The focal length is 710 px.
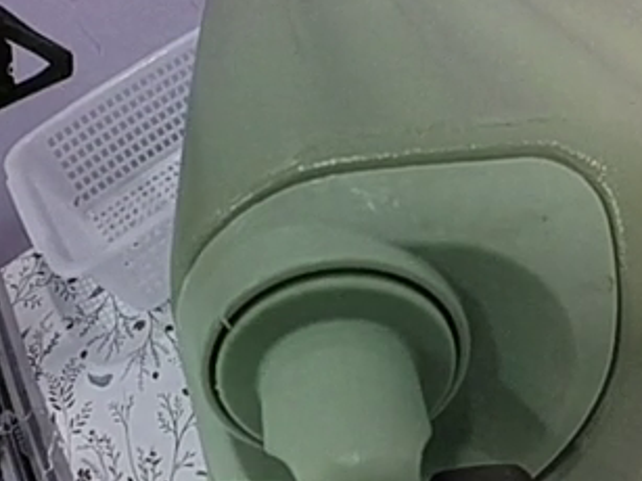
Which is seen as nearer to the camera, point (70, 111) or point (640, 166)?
point (640, 166)

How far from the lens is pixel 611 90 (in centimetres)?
12.5

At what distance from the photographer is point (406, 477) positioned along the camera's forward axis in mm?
87

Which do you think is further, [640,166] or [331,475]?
[640,166]

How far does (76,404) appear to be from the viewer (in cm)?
55.7

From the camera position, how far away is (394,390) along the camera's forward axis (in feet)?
0.324

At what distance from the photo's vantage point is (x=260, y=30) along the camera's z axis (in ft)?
0.535

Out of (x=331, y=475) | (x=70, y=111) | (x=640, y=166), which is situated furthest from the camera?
(x=70, y=111)

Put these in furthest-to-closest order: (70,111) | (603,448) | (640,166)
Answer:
(70,111) → (603,448) → (640,166)

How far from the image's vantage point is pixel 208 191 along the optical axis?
0.123m

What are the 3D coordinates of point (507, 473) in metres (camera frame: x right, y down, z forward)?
(0.024, 0.030, 0.086)

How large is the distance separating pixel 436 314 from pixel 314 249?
0.070 feet

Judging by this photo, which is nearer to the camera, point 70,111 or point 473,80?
point 473,80

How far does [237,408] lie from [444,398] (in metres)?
0.035

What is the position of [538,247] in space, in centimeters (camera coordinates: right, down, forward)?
(3.5, 0.1, 11.1)

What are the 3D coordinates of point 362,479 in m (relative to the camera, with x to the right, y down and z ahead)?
(0.005, 0.030, 0.086)

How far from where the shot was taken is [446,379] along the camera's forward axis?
11.5 cm

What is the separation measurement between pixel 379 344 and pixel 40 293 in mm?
637

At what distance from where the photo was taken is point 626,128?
0.116 metres

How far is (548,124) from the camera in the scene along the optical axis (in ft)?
0.386

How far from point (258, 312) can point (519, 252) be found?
0.139ft

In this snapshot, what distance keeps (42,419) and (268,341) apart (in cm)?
52.0

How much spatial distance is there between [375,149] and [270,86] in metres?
0.034
